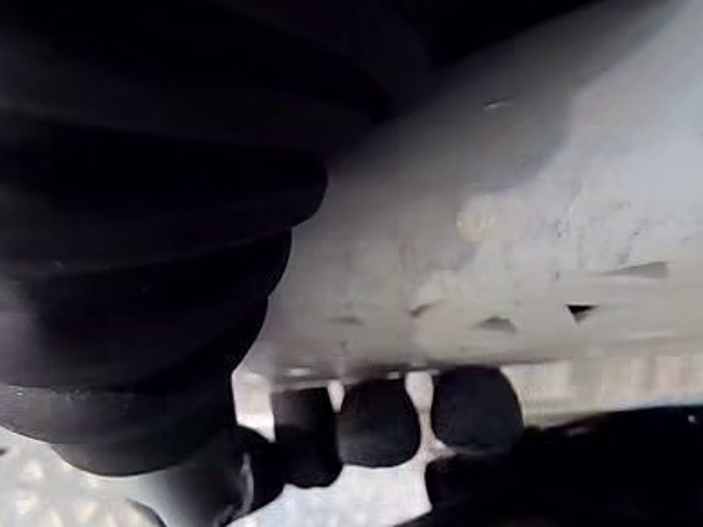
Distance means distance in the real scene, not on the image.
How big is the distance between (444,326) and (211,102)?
0.053m

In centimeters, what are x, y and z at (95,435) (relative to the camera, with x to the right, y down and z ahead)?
(-2.8, 1.9, 6.0)

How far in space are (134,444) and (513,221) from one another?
0.168 feet

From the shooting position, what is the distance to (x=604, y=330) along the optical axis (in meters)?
0.080

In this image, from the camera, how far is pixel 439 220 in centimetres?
6.7

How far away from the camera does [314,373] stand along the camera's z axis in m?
0.120

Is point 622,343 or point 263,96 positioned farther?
point 622,343

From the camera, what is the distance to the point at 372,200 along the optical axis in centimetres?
6.9

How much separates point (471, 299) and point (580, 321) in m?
0.018

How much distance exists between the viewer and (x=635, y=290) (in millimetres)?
66

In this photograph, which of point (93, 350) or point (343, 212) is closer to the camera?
point (93, 350)

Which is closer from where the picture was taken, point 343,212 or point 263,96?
point 263,96

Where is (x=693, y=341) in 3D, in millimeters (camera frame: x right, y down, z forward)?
(52, 12, 80)

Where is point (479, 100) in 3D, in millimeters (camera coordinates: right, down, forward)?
(13, -17, 60)

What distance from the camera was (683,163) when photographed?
0.051 m

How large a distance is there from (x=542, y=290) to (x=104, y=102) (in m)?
0.053

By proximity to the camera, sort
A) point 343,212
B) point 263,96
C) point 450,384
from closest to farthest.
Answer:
point 263,96
point 343,212
point 450,384

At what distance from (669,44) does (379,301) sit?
4.8 centimetres

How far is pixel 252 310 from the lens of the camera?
62mm

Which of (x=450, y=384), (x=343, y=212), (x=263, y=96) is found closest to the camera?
(x=263, y=96)

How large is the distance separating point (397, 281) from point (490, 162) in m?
0.023

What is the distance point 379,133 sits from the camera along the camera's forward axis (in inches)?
2.60

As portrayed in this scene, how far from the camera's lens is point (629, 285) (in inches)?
2.57
